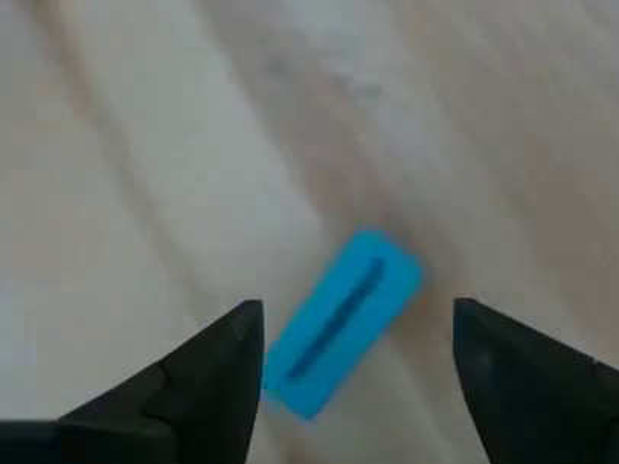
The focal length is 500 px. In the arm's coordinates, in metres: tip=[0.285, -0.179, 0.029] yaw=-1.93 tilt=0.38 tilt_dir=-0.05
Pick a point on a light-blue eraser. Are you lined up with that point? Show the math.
Light-blue eraser: at (368, 286)
Going straight down, the gripper lands at: (357, 301)
Gap right in the picture ≈ 0.003 m
Gap up in the picture ≈ 0.004 m
Picture right, in the arm's axes = (cos(yaw), sin(yaw)) = (cos(-1.93), sin(-1.93)) = (-0.352, -0.936)
Picture up, in the arm's axes = (-sin(yaw), cos(yaw)) = (0.936, -0.352)
Move = gap right · picture right + gap up · picture up = 0.003 · (-0.352, -0.936) + 0.004 · (0.936, -0.352) = (0.003, -0.004) m
Target = tip + move = (0.285, -0.179) + (0.003, -0.004) = (0.288, -0.183) m
Distance to move = √(0.003² + (-0.004)²) = 0.005 m
Lined up (within 0.02 m)? 0.005 < 0.02, so yes
